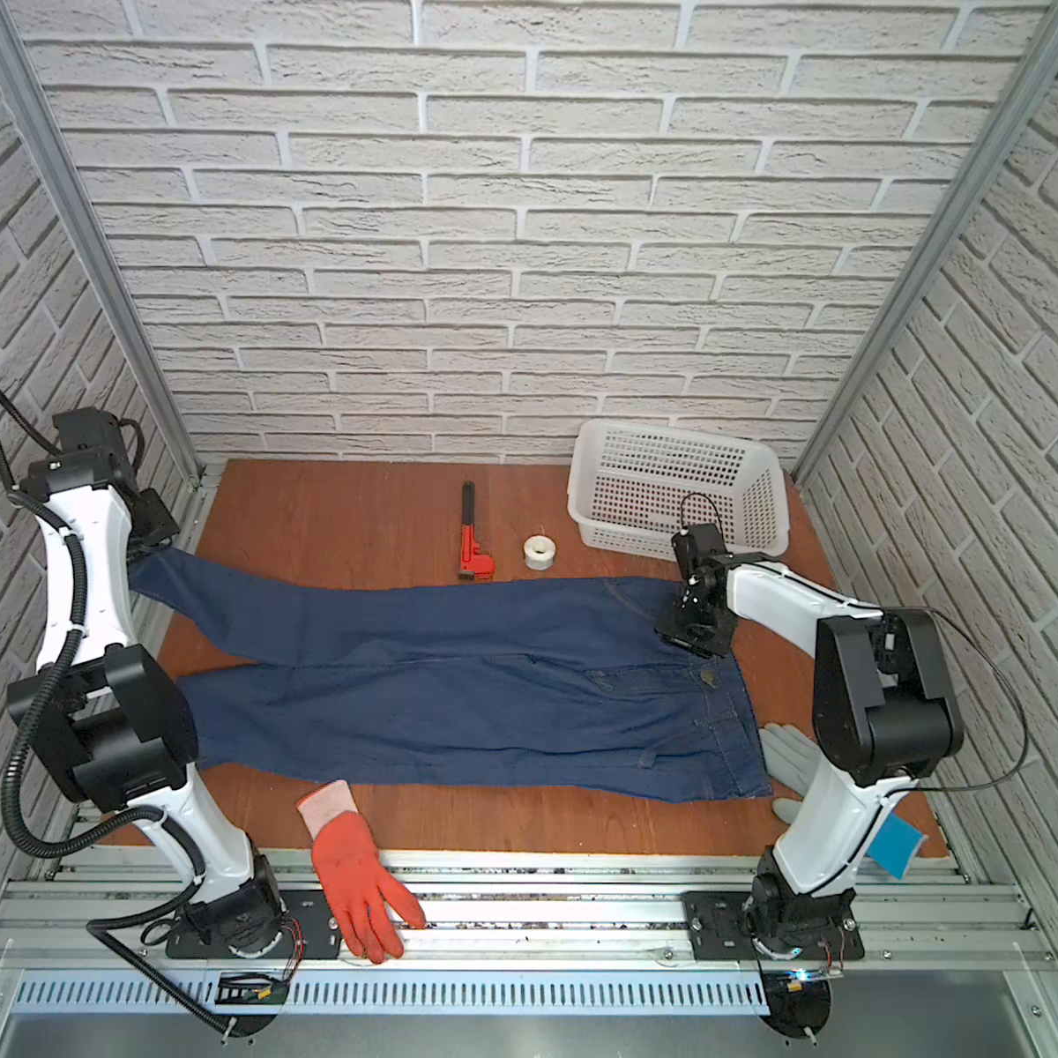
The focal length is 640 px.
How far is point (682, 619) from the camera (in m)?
0.882
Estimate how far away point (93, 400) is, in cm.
94.8
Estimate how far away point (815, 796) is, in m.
0.610
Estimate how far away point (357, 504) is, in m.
1.185
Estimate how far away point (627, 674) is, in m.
0.972
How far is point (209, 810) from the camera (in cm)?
58.8
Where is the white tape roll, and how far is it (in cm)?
(540, 553), 110.0 cm
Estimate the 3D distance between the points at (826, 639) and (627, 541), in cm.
53.2
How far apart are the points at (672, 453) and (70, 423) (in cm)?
96.2
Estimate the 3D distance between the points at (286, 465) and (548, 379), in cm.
53.1
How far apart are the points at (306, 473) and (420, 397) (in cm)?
27.5
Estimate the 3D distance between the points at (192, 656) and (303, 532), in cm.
28.7
